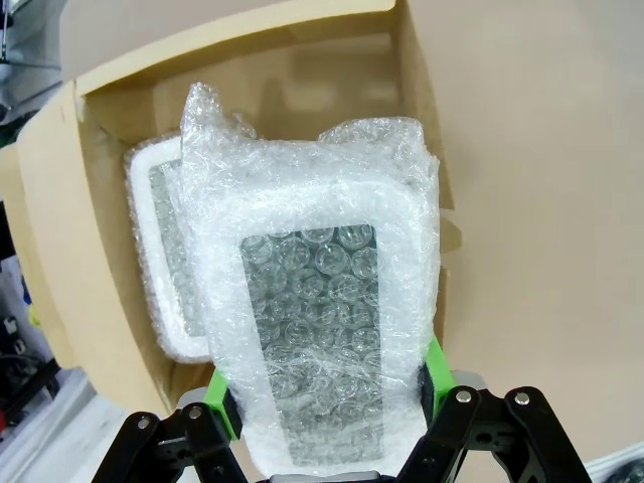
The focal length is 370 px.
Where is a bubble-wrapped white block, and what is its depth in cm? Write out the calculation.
Location: (300, 326)
Edge pixels: (197, 280), (436, 276)
Size in pixels = √((436 - 197)² + (280 - 276)²) = 239 px
Physical size ≈ 7.5 cm
Distance from the camera = focal length × physical size / size in pixels = 370 × 7.5 / 239 = 11.6 cm
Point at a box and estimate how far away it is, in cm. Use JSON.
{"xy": [300, 69], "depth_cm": 22.4}
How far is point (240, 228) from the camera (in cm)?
10.2
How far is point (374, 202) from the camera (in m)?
0.100
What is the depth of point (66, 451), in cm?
96.4
